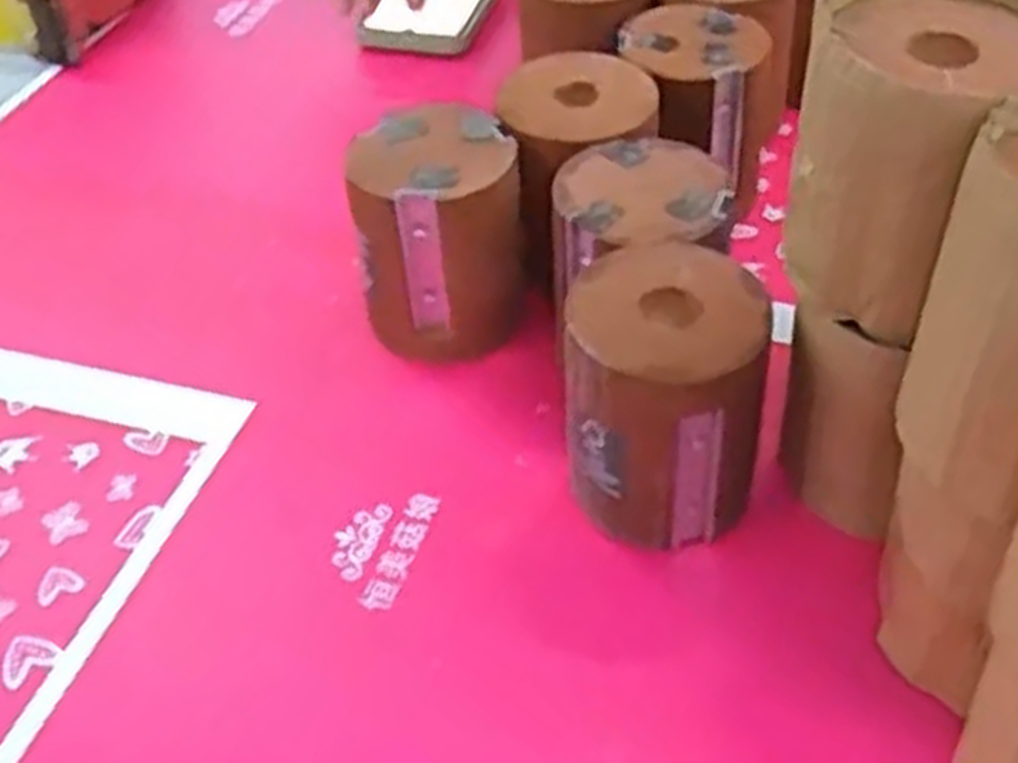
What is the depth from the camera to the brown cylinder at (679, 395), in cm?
49.5
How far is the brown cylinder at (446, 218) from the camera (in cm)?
58.4
